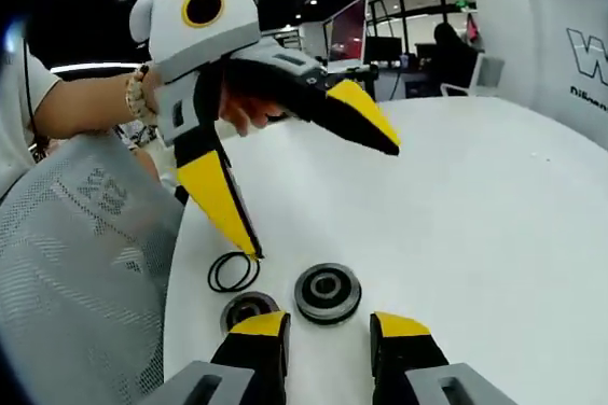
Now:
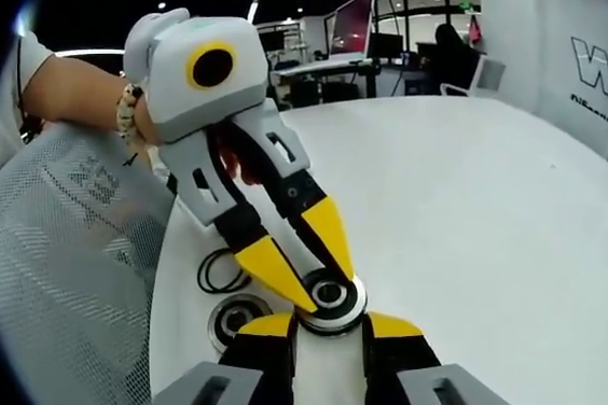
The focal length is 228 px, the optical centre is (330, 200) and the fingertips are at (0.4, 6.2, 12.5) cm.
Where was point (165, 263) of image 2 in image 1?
[177, 267]
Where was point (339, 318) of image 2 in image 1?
[334, 307]
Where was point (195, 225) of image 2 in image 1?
[207, 231]
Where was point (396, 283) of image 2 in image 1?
[393, 279]
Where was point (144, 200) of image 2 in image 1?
[154, 210]
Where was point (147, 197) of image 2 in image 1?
[156, 207]
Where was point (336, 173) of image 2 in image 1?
[338, 176]
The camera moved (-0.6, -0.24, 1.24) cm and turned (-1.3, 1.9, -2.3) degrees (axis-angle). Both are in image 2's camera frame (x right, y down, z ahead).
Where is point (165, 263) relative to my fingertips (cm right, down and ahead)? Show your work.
Same point in image 1: (177, 267)
Lens distortion: too large to triangulate
Estimated depth ≈ 16.3 cm
Right of the camera ≈ -15.1 cm
Down from the camera ≈ 5.7 cm
From the fingertips = (right, down, depth) − fingertips = (-15.1, 5.7, 16.3) − (0.4, 6.2, 12.5) = (-15.5, -0.5, 3.8) cm
If I closed now, would that point be between the fingertips? no
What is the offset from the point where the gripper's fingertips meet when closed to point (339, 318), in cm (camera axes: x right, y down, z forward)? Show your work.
Same point in image 1: (334, 307)
Lens distortion: too large to triangulate
Estimated depth ≈ 11.0 cm
Right of the camera ≈ 0.5 cm
Down from the camera ≈ 6.2 cm
From the fingertips = (right, down, depth) − fingertips = (0.5, 6.2, 11.0) − (0.4, 6.2, 12.5) = (0.1, 0.0, -1.5) cm
If I closed now, would that point be between the fingertips? yes
